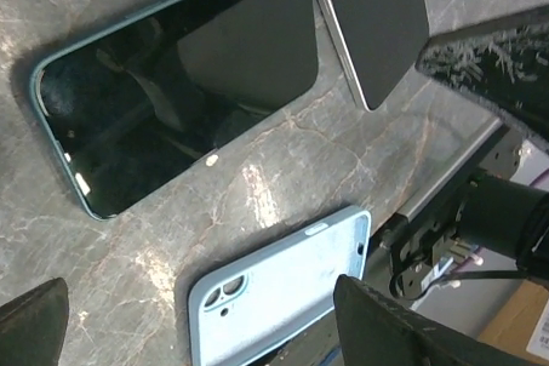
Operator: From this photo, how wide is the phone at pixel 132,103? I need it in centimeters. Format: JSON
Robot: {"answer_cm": 7.0}
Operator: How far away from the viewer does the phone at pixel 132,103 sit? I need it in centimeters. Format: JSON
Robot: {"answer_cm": 18.9}
